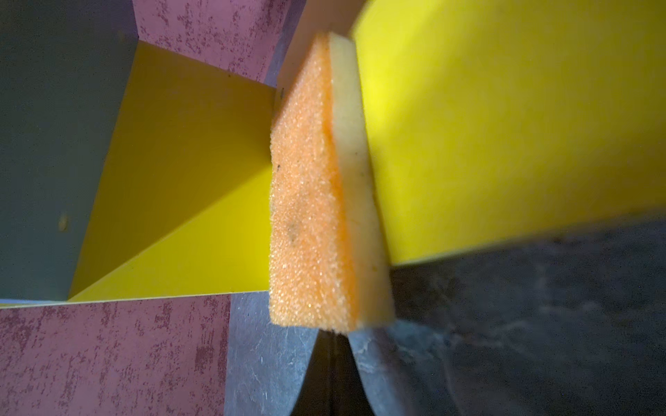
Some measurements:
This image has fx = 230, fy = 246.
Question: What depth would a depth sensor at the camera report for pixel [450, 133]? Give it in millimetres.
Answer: about 64 millimetres

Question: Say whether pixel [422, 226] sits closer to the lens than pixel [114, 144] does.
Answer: yes

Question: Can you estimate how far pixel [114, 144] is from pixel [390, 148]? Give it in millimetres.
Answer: about 200 millimetres

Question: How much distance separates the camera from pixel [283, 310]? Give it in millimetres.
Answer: about 111 millimetres

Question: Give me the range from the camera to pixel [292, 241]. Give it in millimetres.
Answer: about 108 millimetres

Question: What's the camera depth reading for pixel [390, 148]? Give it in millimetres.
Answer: about 84 millimetres

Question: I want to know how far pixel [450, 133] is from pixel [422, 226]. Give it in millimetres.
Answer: about 26 millimetres

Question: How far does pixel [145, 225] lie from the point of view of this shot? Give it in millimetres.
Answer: about 164 millimetres

